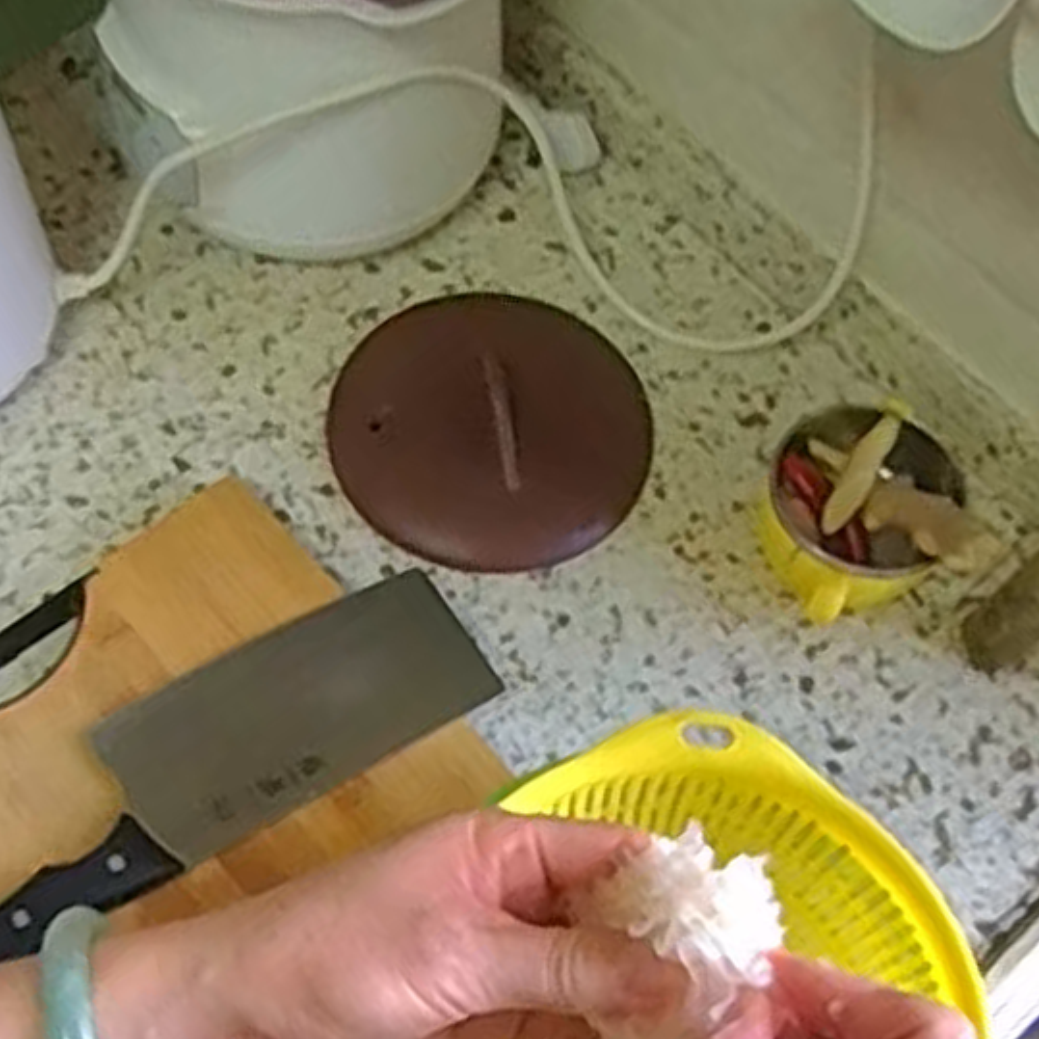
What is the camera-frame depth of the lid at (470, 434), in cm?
71.9
